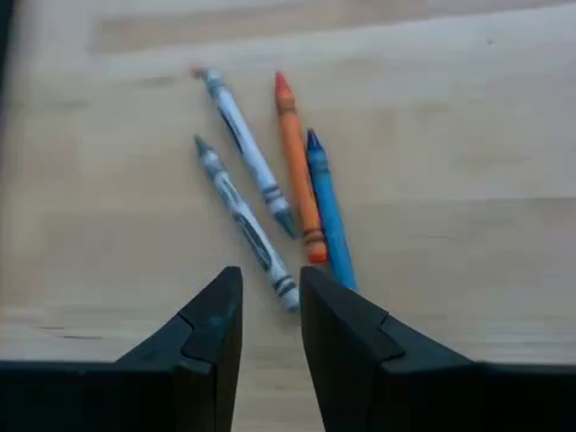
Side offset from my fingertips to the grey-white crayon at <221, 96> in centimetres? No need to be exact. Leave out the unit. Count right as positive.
-2

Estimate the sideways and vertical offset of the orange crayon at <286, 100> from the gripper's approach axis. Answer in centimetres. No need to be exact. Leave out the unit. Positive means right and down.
1, -5

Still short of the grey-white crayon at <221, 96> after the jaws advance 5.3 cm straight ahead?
yes

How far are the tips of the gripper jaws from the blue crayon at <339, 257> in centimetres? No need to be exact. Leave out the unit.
6

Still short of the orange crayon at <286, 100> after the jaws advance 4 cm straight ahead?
yes

